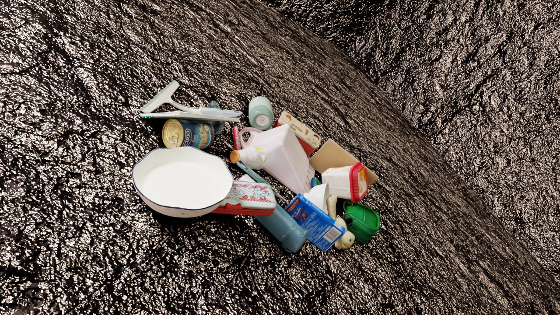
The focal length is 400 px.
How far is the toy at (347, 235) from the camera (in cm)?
112.0
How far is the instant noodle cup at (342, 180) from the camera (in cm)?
129.6
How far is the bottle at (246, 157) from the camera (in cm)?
111.8
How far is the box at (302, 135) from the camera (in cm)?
140.8
